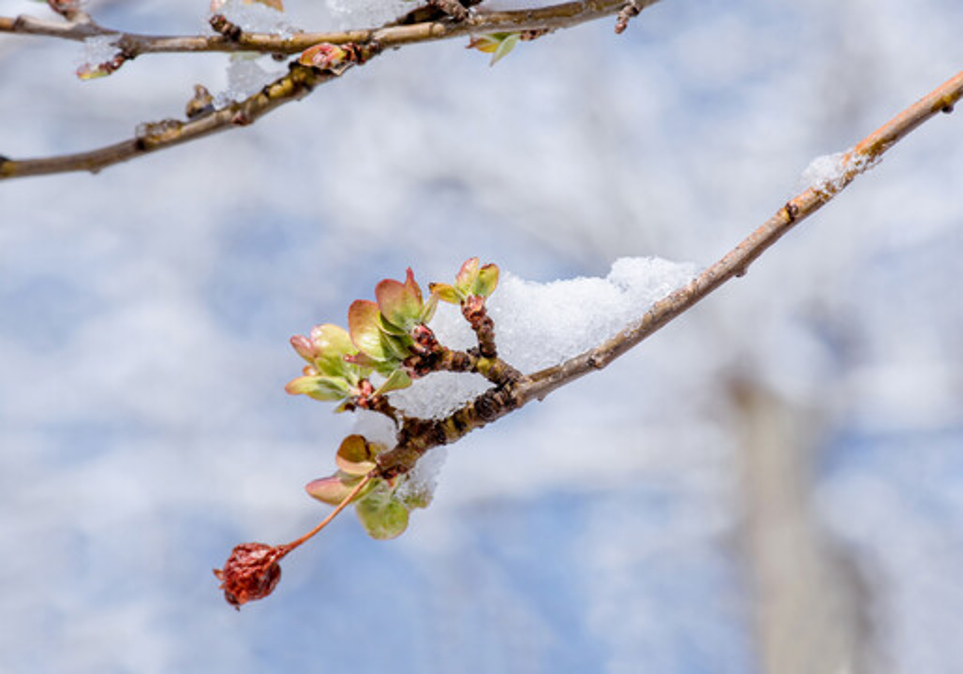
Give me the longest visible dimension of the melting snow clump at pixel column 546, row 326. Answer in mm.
53 mm.

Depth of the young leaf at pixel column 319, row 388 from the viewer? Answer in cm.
18.3 cm.

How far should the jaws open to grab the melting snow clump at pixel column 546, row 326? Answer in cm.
1.7 cm.

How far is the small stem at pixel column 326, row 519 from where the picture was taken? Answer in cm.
17.7 cm.

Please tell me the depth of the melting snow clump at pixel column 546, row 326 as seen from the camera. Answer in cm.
19.2 cm.

